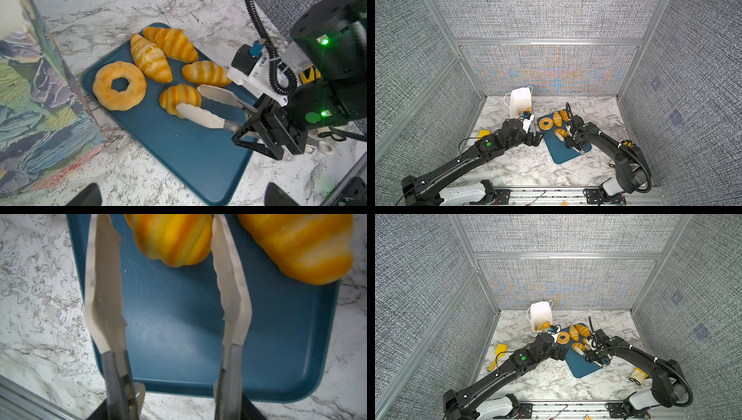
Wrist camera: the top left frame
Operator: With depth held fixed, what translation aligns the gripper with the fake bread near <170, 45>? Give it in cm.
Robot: 2.0 cm left, then 0.6 cm up
